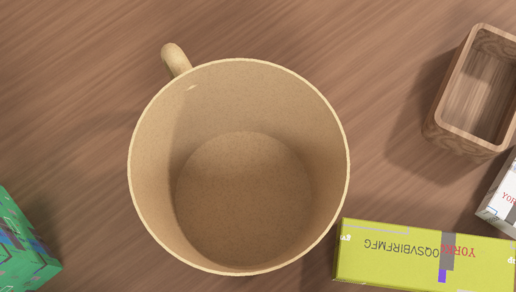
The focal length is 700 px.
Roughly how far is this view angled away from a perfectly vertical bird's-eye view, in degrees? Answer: 13
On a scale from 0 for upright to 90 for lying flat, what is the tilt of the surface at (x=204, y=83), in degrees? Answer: 5
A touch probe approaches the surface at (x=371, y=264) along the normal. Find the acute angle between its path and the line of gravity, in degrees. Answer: 0
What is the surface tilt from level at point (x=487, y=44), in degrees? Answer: 90
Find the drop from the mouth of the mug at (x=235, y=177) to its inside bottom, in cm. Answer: 9.6
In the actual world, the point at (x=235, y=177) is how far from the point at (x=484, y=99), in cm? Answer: 15.6
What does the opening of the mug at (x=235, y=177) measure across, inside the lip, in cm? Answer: 9.7
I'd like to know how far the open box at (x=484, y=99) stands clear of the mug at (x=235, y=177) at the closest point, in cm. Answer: 6.9
